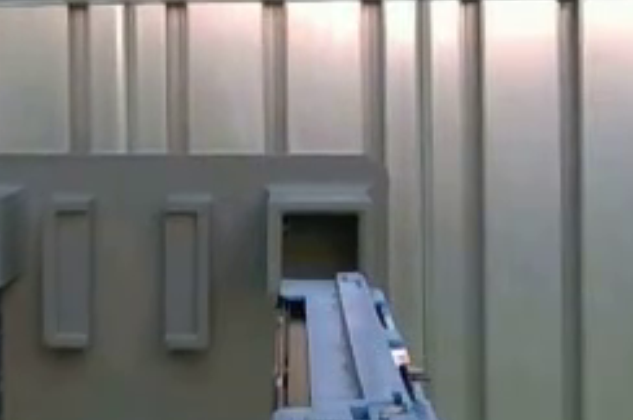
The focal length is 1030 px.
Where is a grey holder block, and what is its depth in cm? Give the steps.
Location: (68, 226)
Edge pixels: (70, 195), (70, 348)
Apparent span = 348 - 195 = 153 px
True span ≈ 6.0 cm
Depth = focal length × true span / apparent span = 1030 × 6.0 / 153 = 40.4 cm
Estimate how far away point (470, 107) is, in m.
0.417
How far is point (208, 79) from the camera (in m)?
0.416
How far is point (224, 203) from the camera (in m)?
0.408
